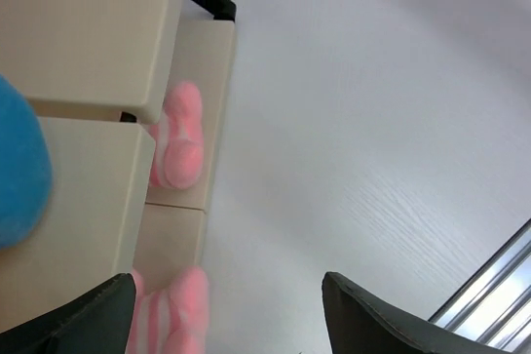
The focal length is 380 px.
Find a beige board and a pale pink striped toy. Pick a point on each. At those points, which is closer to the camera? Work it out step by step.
Beige board: at (81, 244), depth ~ 20.0 cm
Pale pink striped toy: at (176, 134), depth ~ 35.9 cm
Comparison: 20.0 < 35.9
Closer: beige board
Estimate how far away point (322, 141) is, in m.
0.432
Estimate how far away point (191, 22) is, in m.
0.448
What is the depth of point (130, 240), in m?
0.209
